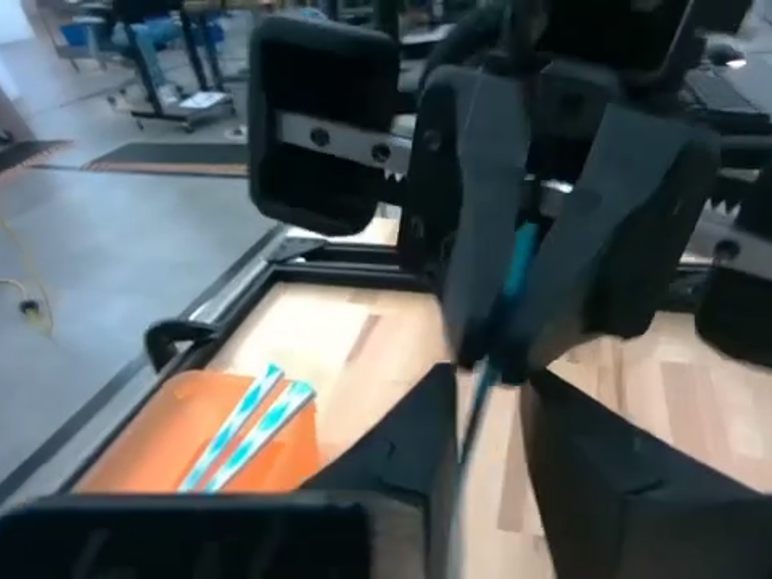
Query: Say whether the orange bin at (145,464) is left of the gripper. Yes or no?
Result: Yes
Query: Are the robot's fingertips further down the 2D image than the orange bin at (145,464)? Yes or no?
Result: No
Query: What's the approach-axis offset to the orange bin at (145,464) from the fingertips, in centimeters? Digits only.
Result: 22.8
